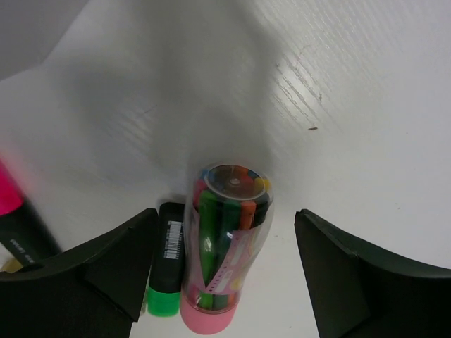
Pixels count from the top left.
Direction check: does moving the black-and-green highlighter at x=165, y=264 to the pink highlighter at x=10, y=205 mean going left or right in the image?
=> Left
Is the gripper to the left or right of the pink cap at x=207, y=322 in the image?
=> Right
In the image, does the black-and-green highlighter at x=165, y=264 appear up or down from the pink highlighter at x=10, y=205?
=> Down
